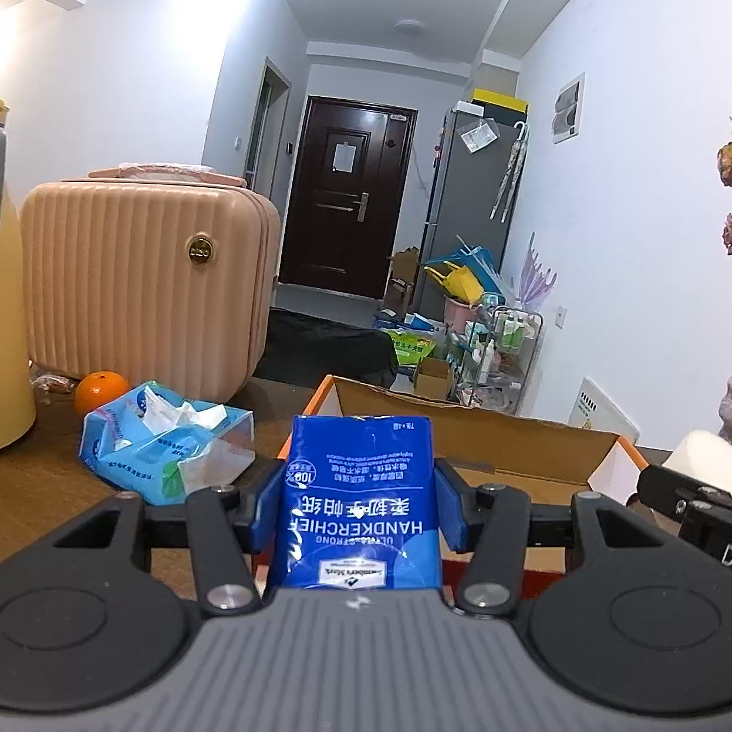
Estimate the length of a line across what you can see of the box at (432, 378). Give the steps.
Actual span ≈ 20.3 cm
Edges: (413, 375), (453, 382)
Span in the image = √((453 − 413)² + (382 − 375)²) = 41 px
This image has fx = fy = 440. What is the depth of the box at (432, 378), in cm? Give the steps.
Distance = focal length × actual span ÷ span in the image = 440 × 20.3 ÷ 41 = 217.9 cm
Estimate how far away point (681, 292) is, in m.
0.92
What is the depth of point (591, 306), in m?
1.46
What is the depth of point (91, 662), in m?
0.04
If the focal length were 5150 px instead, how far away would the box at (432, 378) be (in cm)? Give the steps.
Distance = focal length × actual span ÷ span in the image = 5150 × 20.3 ÷ 41 = 2549.9 cm
